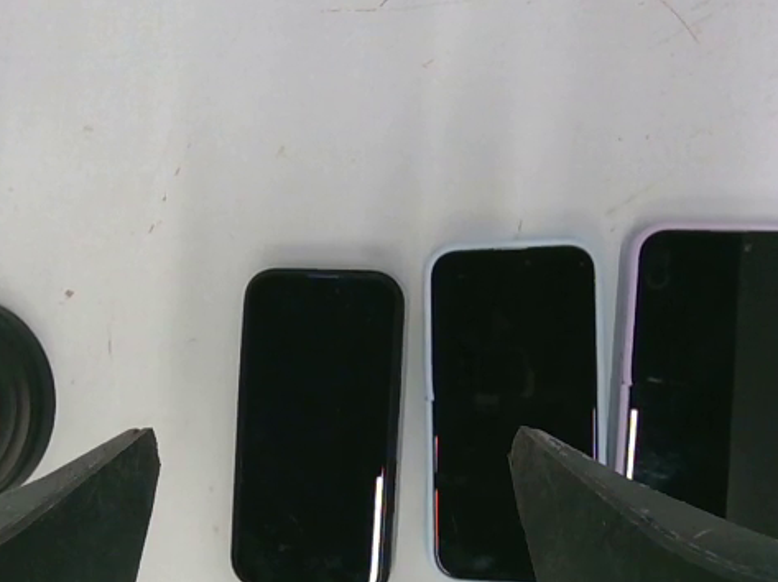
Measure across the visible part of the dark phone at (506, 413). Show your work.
Actual size ≈ 6.9 cm
Edge pixels: (434, 415), (596, 412)
Apparent size = √((596 − 434)² + (415 − 412)²) = 162 px
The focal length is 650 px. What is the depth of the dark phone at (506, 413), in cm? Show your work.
Distance from the camera = focal length × actual size ÷ apparent size = 650 × 6.9 ÷ 162 = 27.7 cm
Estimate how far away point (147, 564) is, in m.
0.326
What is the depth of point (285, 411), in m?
0.304
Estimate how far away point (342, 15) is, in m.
0.307
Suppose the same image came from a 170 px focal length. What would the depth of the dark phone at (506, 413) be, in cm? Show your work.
Distance from the camera = focal length × actual size ÷ apparent size = 170 × 6.9 ÷ 162 = 7.2 cm
